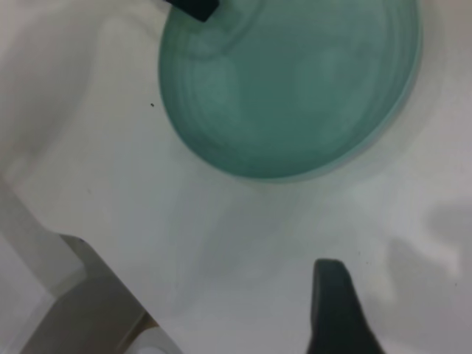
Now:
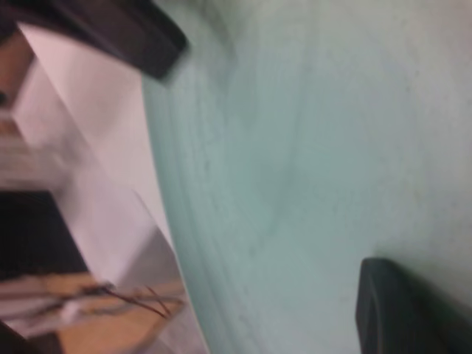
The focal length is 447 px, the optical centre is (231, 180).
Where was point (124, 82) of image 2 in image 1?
[62, 123]
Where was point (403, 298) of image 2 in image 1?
on the gripper
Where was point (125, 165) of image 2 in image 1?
[64, 208]
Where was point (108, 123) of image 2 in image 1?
[40, 165]
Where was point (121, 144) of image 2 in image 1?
[58, 186]
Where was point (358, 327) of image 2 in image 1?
on the gripper
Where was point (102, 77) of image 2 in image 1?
[33, 119]
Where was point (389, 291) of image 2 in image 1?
on the gripper
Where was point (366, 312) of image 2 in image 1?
on the gripper
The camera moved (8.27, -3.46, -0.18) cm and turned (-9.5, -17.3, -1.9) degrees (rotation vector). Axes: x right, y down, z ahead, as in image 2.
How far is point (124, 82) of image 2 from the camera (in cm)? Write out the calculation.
Match in image 1: (62, 123)
Lens distortion: small
Without the rotation = (62, 123) rotated by (9.5, 17.3, 1.9) degrees = (204, 48)
Shift in x = 204 - 124 = 80 px
Pixels from centre = 204 - 231 = -27 px
Depth = (focal length * move right - pixels from centre * move ahead) / shift = (447 * 8.27 - (-27) * (-0.18)) / 80 = (3696.69 - 4.86) / 80 = 3691.83 / 80 = 46.1 cm
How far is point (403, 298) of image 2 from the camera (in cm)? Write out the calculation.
Match in image 1: it moves with the camera, so can't triangulate
Depth by eye ~ 10.1 cm
